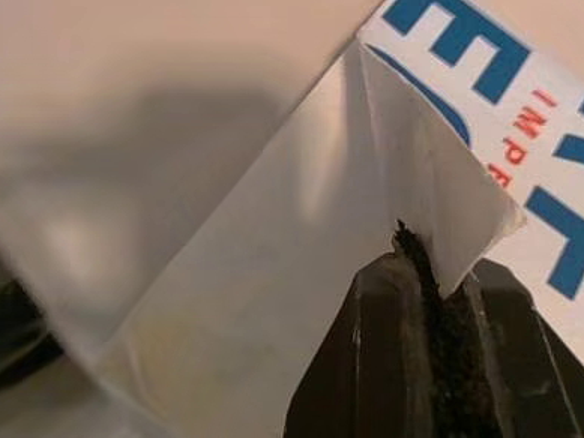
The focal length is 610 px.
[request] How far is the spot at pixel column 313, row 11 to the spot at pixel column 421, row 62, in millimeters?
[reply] 31
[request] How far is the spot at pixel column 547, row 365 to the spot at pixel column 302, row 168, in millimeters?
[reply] 84
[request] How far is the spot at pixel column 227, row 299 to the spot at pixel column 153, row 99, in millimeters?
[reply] 57
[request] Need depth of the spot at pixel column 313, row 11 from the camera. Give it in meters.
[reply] 0.156
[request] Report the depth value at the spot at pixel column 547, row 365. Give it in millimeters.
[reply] 64
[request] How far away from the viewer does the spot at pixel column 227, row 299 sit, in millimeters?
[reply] 127
